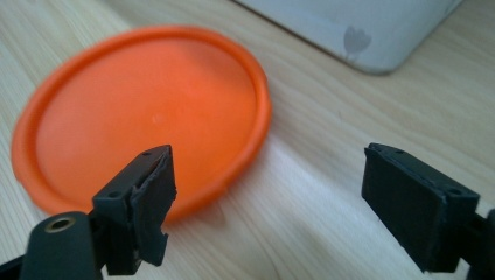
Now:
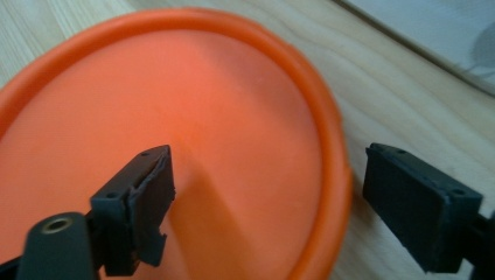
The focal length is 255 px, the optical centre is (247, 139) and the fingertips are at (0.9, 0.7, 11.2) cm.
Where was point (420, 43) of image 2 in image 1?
[320, 43]
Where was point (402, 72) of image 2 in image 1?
[311, 62]
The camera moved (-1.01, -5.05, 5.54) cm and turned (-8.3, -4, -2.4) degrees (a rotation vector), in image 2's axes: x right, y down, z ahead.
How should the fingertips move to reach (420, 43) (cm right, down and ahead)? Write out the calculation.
In image 1: (320, 43)
Lens distortion: small
Without the rotation = (320, 43) rotated by (8.3, 4, 2.4) degrees = (351, -1)
Shift in x = 351 - 420 = -69 px
Pixels from centre = 351 - 247 = 104 px
Depth = (focal length × move right - pixels from centre × move ahead) / shift = (255 × (-1.01) - 104 × 5.54) / (-69) = (-257.55 - 576.16) / (-69) = -833.71 / (-69) = 12.1 cm
Right of the camera ≈ 8.4 cm
Down from the camera ≈ -4.6 cm
Offset = (right, down, depth) - fingertips = (8.4, -4.6, 12.1) - (0.9, 0.7, 11.2) = (7.5, -5.3, 0.9) cm
If I closed now, would that point be between the fingertips? no
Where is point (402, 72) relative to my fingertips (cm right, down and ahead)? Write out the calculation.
In image 1: (311, 62)
Lens distortion: small
Without the rotation = (311, 62) rotated by (8.3, 4, 2.4) degrees = (339, 21)
Shift in x = 339 - 402 = -63 px
Pixels from centre = 339 - 247 = 92 px
Depth = (focal length × move right - pixels from centre × move ahead) / shift = (255 × (-1.01) - 92 × 5.54) / (-63) = (-257.55 - 509.68) / (-63) = -767.23 / (-63) = 12.2 cm
Right of the camera = (x - centre x) × depth / focal length = (402 - 247) × 12.2 / 255 = 7.4 cm
Down from the camera = (y - centre y) × depth / focal length = (72 - 139) × 12.2 / 255 = -3.2 cm
Offset = (right, down, depth) - fingertips = (7.4, -3.2, 12.2) - (0.9, 0.7, 11.2) = (6.5, -3.9, 1.0) cm
If I closed now, would that point be between the fingertips? no
